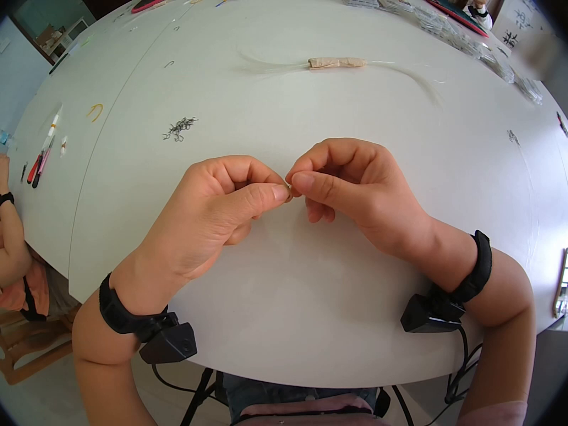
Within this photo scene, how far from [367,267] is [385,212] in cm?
8.6

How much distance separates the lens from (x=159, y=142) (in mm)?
233

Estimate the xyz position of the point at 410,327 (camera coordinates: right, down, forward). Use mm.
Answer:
(114, 102, 151)

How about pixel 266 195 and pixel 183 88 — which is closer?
pixel 266 195

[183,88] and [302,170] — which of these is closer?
[302,170]

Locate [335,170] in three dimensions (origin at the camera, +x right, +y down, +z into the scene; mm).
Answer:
(44, -37, 182)

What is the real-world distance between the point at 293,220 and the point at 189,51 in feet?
1.105

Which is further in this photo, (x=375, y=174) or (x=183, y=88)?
(x=183, y=88)

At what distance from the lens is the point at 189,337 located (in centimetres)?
14.7

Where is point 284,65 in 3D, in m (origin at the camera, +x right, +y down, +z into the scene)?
(0.003, -0.200, 0.247)

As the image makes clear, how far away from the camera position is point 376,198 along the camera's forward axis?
12.8cm

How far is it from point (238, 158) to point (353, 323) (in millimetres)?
180

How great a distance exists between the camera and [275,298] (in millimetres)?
191

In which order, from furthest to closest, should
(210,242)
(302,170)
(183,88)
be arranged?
(183,88), (302,170), (210,242)

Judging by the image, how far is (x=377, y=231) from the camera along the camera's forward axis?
13.4cm

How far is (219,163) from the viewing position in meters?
0.147

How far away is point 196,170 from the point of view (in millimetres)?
141

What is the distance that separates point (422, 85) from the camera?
23.3 centimetres

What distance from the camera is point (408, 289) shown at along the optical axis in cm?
18.6

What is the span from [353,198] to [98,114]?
1.458 feet

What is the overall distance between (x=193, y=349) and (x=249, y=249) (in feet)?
0.348

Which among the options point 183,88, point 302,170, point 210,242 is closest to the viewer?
point 210,242

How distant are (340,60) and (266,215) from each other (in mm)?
228
